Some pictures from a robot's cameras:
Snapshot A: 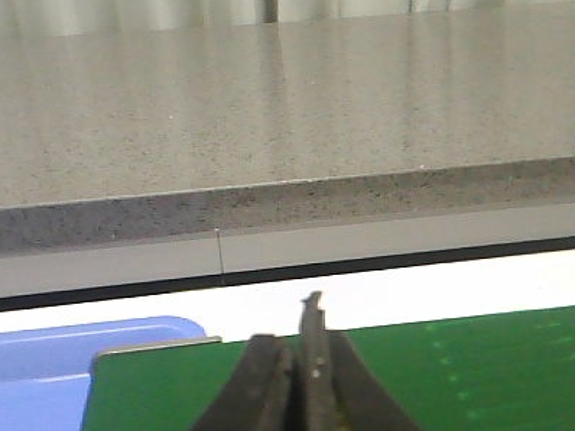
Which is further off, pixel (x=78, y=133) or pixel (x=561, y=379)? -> pixel (x=78, y=133)
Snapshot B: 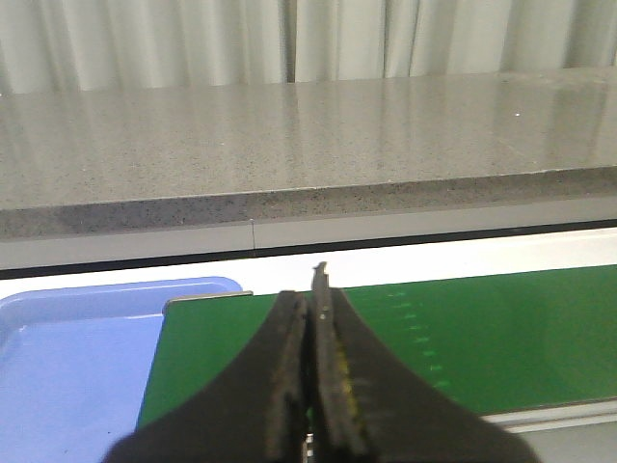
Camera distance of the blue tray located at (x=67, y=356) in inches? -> 18.4 inches
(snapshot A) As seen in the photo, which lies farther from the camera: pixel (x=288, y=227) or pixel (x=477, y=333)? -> pixel (x=288, y=227)
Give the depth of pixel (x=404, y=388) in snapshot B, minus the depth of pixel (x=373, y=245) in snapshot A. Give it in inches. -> -22.0 inches
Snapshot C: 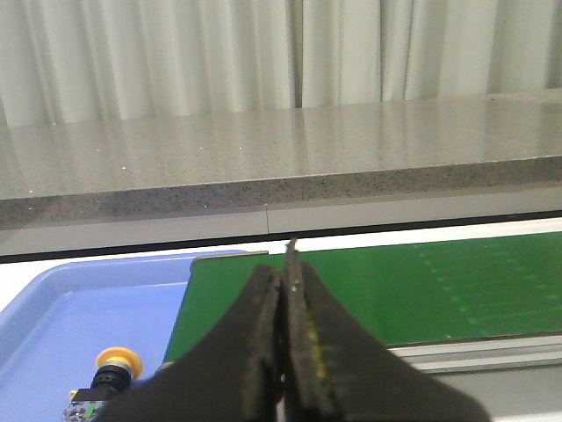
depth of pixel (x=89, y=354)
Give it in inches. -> 16.5 inches
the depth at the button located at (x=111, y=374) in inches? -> 13.9 inches
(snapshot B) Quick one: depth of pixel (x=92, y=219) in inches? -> 22.6 inches
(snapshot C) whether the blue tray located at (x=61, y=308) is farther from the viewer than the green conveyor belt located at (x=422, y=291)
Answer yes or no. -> yes
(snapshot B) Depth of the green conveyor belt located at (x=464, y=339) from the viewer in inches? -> 14.9 inches
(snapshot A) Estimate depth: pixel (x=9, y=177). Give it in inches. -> 24.8 inches
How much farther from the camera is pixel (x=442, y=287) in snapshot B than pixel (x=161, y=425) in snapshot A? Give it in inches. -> 2.4 inches
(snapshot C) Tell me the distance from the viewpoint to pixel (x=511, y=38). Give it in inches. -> 48.8 inches
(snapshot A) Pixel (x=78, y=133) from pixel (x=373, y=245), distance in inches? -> 12.8 inches
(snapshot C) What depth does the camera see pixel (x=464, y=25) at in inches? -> 47.3 inches
